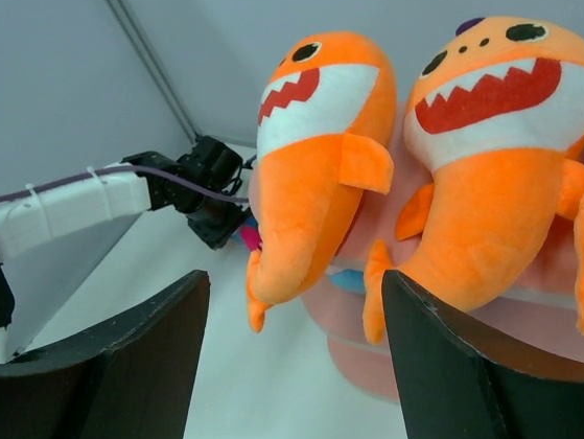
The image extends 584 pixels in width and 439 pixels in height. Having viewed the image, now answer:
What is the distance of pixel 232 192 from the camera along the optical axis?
70.7 cm

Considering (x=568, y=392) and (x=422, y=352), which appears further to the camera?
(x=422, y=352)

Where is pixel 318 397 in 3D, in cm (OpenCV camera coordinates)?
(3.8, 25.6, 58.4)

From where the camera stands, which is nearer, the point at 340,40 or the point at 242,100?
the point at 340,40

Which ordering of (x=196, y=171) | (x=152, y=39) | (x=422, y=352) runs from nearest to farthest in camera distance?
(x=422, y=352) < (x=196, y=171) < (x=152, y=39)

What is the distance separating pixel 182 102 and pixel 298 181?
88.8cm

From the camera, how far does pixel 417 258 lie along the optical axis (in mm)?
243

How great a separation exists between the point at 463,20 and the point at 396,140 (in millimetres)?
359

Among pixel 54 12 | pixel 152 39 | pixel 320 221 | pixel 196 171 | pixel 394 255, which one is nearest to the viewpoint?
pixel 320 221

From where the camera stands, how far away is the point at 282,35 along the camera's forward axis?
73.2 cm

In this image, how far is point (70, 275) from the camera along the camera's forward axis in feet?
3.049

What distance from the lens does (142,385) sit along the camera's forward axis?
0.285ft

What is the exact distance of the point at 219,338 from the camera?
69.2 centimetres

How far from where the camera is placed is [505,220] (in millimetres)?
213

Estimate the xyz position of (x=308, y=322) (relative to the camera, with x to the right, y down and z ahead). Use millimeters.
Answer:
(27, 167, 663)

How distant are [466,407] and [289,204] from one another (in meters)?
0.193

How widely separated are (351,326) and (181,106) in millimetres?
824

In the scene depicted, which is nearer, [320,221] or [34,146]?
[320,221]

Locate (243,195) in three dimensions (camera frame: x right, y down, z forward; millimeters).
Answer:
(-83, -40, 713)

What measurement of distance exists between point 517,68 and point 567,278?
127 mm

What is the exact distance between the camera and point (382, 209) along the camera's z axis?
1.000 ft

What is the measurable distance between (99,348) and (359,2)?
2.151ft

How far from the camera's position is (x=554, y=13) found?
493 mm
